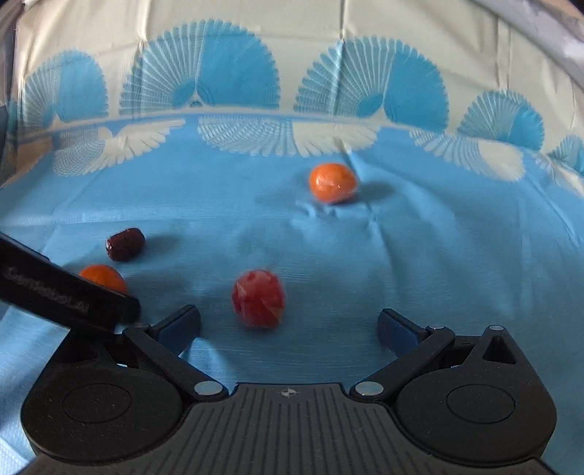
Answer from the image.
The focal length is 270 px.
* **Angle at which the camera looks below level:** 42°
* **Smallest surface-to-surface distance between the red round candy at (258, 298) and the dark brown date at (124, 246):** 8.8 cm
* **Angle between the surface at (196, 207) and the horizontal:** 0°
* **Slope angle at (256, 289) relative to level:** 11°
